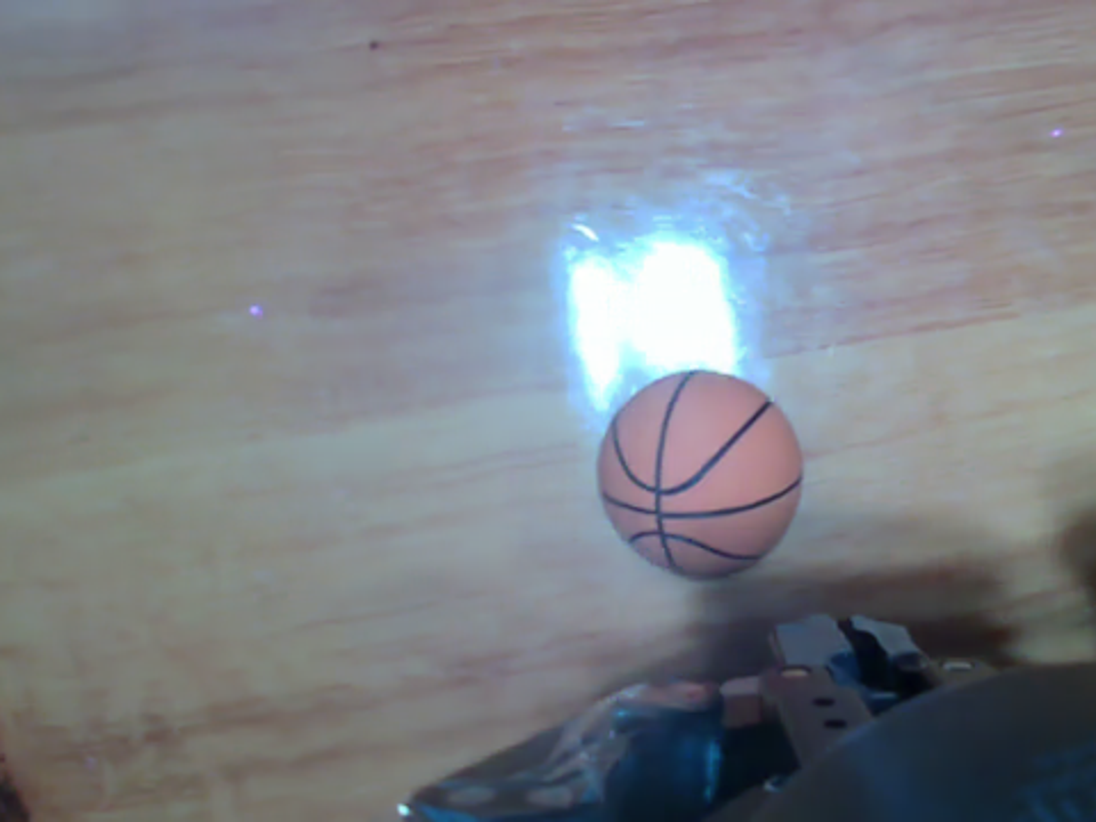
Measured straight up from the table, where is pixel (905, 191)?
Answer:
0.0 centimeters
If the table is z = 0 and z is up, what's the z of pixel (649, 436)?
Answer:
5.4 centimeters
